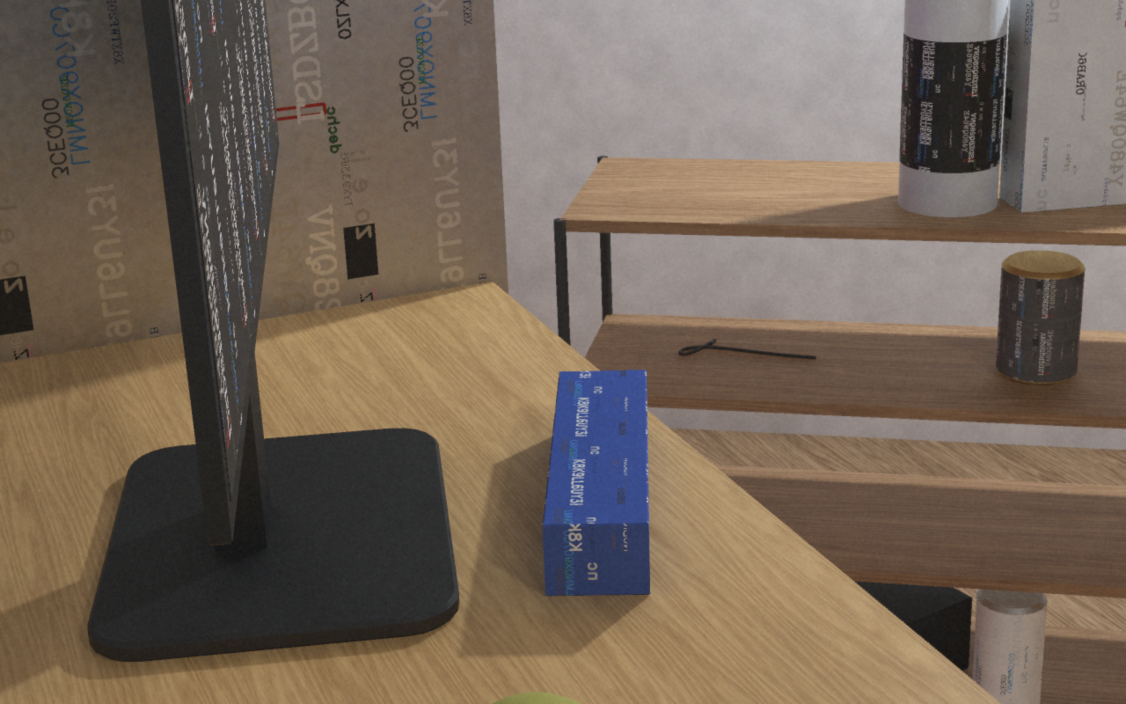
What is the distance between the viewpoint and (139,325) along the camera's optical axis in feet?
3.821

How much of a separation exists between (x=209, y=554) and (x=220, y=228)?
272 millimetres

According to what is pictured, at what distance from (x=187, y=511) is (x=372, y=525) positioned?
10.0 cm

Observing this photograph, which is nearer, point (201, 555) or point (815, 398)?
point (201, 555)

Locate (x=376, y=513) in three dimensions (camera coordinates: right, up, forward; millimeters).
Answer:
(-95, -82, 889)

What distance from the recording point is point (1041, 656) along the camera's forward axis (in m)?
1.692

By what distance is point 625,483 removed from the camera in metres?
0.847

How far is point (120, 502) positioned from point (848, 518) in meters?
0.984

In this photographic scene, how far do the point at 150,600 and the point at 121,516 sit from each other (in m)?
0.096

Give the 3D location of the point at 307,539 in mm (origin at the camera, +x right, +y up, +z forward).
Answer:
(-126, -93, 864)

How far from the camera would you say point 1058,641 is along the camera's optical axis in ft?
6.020

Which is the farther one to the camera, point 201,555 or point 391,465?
point 391,465

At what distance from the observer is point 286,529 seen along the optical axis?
0.876 m

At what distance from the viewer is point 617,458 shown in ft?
2.869

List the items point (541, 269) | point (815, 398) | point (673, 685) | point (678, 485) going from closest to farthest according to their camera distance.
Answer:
point (673, 685) → point (678, 485) → point (815, 398) → point (541, 269)

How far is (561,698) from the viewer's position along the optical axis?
2.049 feet

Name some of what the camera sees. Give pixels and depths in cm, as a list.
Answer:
- box (598, 487): 84.4 cm

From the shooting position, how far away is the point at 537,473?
0.950m
